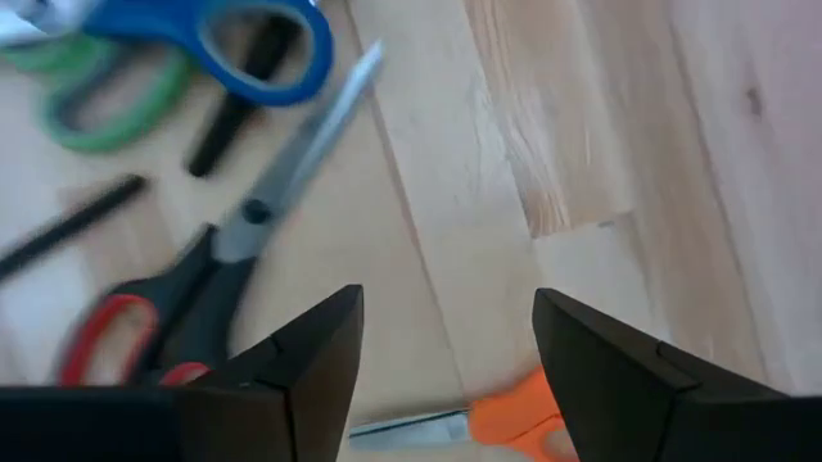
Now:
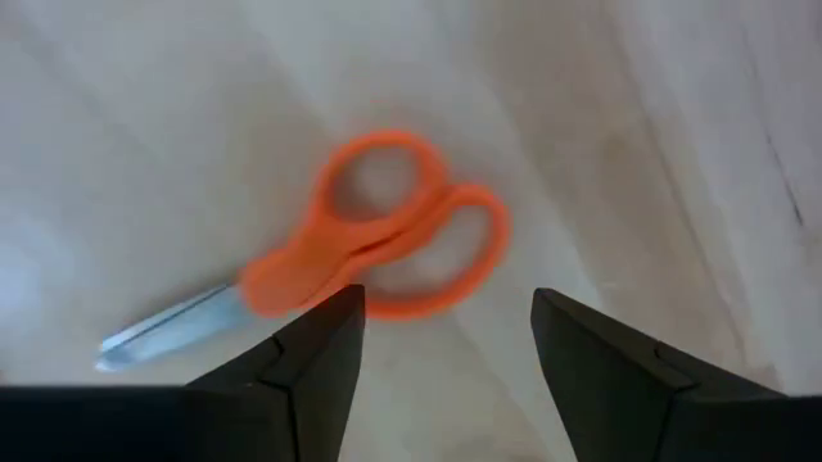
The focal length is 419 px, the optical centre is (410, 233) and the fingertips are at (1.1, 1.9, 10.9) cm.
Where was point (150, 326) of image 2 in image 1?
[391, 425]
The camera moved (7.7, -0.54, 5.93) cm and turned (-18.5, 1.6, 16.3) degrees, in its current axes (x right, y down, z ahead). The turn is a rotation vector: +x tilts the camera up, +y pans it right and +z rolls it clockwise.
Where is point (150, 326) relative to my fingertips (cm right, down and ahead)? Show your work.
In image 1: (391, 425)
Lens distortion: small
With the camera's turn undone = (391, 425) rotated by (18.5, -1.6, -16.3) degrees = (413, 279)
Shift in x = 413 - 150 = 263 px
Pixels from centre = 413 - 410 = 3 px
Depth = (focal length · move right - pixels from centre · move ahead) / shift = (419 · 7.7 - 3 · 5.93) / 263 = (3226.3 - 17.79) / 263 = 3208.51 / 263 = 12.2 cm
Right of the camera = (x - centre x) · depth / focal length = (150 - 410) · 12.2 / 419 = -7.6 cm
Down from the camera = (y - centre y) · depth / focal length = (326 - 233) · 12.2 / 419 = 2.7 cm
Offset = (right, down, depth) - fingertips = (-7.6, 2.7, 12.2) - (1.1, 1.9, 10.9) = (-8.7, 0.8, 1.3) cm
If I closed now, would that point be between the fingertips? no
